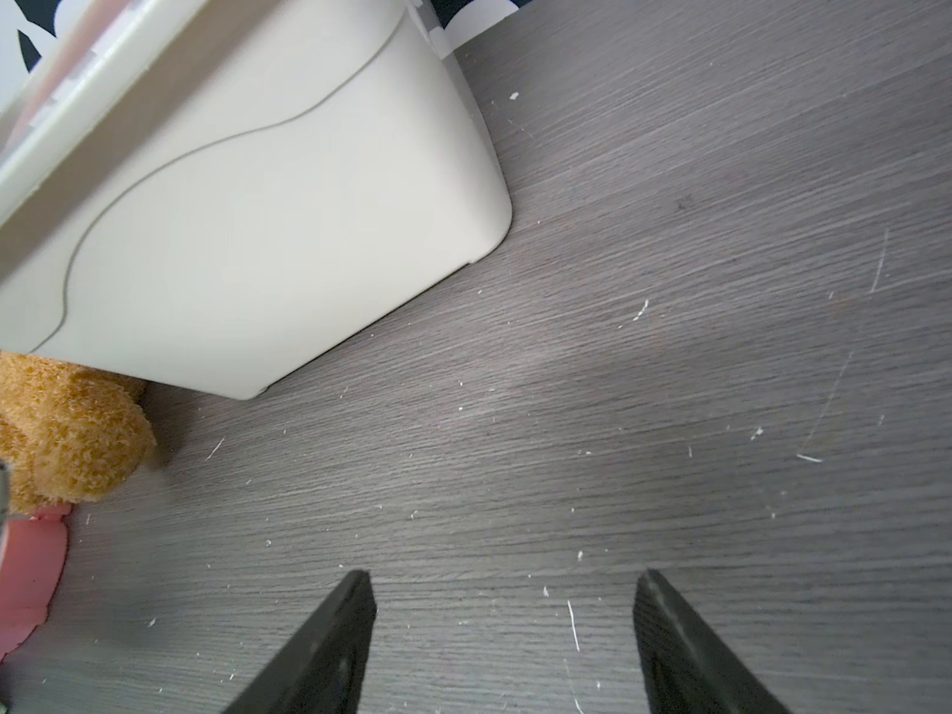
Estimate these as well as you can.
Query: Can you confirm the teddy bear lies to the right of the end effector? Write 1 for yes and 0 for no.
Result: 0
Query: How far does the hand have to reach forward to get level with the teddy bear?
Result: 0.201 meters
